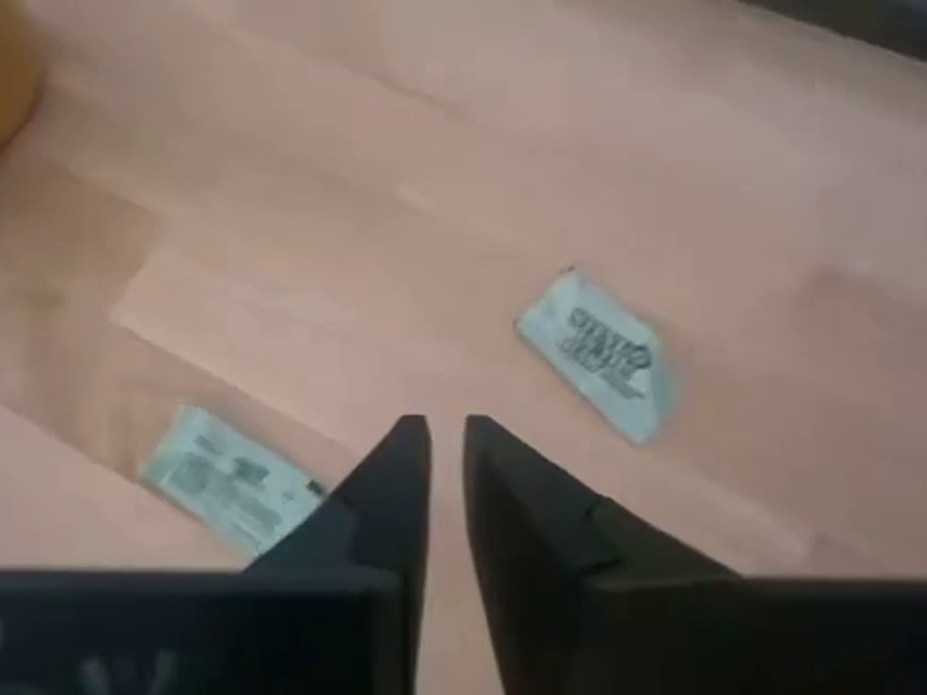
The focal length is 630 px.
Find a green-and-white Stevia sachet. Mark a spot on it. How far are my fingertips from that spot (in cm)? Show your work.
Where the fingertips would meet: pixel (442, 457), depth ≈ 10.9 cm
Green-and-white Stevia sachet: pixel (586, 334), depth ≈ 23.0 cm
Ahead = object depth - fingertip depth = 23.0 - 10.9 = 12.1 cm
Right of the fingertips ≈ 6.5 cm
Down from the fingertips ≈ -2.4 cm
Total distance = √(ahead² + right² + down²) = √(12.1² + 6.5² + (-2.4)²) = 13.9 cm
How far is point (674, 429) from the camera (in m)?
0.219
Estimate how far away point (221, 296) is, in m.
0.245
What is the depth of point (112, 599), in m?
0.034
